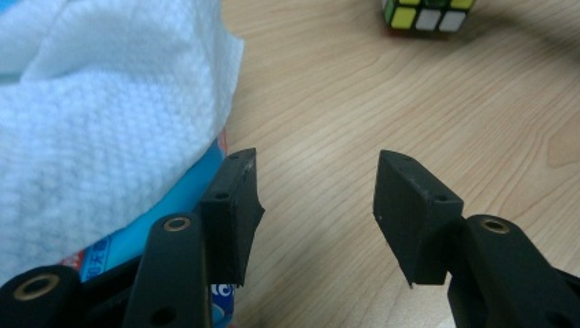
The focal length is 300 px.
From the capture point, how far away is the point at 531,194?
0.162m

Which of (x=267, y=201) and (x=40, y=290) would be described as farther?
(x=267, y=201)

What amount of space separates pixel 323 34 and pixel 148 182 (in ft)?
0.640

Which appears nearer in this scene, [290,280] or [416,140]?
[290,280]

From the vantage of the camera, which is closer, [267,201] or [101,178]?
[101,178]

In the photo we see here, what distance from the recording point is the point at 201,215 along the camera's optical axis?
73mm

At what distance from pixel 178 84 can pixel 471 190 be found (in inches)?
6.12

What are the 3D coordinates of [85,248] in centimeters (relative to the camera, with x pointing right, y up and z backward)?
(-5.6, -2.3, -8.1)

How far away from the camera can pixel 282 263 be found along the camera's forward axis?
0.133 m

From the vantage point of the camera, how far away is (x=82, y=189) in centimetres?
8.1

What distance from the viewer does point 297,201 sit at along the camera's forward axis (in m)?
0.151

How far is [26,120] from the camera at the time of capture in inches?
3.40

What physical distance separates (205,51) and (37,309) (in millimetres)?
90

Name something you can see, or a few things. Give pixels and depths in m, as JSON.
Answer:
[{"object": "white wipe", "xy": [103, 103], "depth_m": 0.099}]

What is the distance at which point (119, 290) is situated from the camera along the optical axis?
62 mm

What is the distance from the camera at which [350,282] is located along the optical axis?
0.130 meters

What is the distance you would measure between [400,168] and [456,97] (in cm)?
14.9

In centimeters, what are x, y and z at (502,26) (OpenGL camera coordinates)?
(18.8, 12.2, -26.1)
